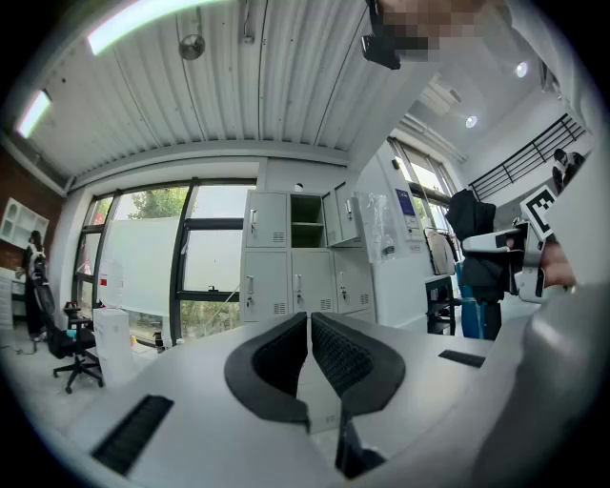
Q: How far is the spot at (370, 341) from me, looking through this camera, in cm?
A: That's 6.3 cm.
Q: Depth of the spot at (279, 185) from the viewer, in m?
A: That's 1.563 m.
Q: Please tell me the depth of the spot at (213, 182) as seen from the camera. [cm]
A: Close to 170.2 cm.
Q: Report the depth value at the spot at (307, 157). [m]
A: About 1.728 m.
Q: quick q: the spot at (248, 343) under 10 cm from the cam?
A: Yes.
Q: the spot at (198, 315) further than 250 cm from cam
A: No.
